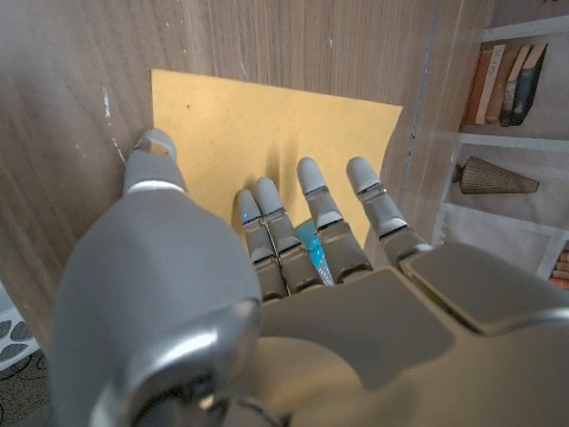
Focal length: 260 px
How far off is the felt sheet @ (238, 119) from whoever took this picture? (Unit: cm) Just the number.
17.3
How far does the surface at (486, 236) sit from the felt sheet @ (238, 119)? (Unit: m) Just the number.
0.679
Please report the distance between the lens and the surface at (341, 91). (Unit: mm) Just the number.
255
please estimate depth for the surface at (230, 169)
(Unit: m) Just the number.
0.179
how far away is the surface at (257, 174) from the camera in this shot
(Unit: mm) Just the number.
200
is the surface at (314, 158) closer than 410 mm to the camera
Yes.
